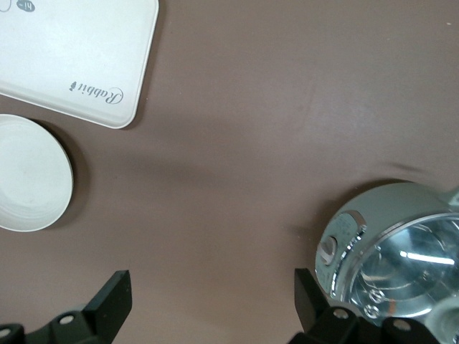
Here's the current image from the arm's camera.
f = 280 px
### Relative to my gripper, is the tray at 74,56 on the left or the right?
left

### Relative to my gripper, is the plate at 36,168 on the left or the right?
left

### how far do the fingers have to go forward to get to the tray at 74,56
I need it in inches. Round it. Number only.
12

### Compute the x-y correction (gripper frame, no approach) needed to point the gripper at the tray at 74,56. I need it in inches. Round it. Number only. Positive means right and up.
[-9, 8]

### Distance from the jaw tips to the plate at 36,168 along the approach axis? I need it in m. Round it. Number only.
0.31

